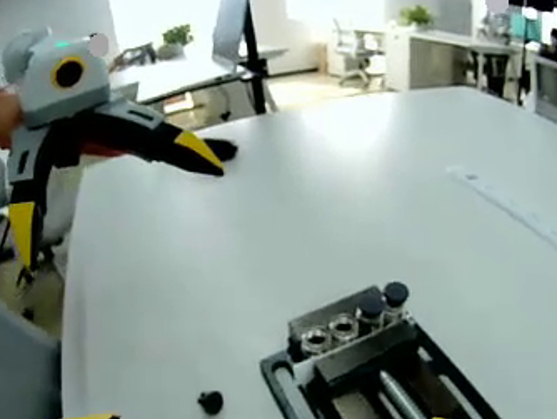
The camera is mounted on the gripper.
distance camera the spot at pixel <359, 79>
about 439.2 cm
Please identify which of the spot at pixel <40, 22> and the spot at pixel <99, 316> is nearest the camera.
the spot at pixel <99, 316>
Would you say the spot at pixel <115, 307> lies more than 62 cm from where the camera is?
no
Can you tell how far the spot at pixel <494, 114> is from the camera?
about 79.6 cm
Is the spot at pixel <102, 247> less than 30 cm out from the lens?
no
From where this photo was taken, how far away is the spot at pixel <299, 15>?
about 428.1 cm
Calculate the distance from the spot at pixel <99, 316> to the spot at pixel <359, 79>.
about 463.4 cm
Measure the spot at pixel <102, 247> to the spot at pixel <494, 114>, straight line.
about 93.9 cm
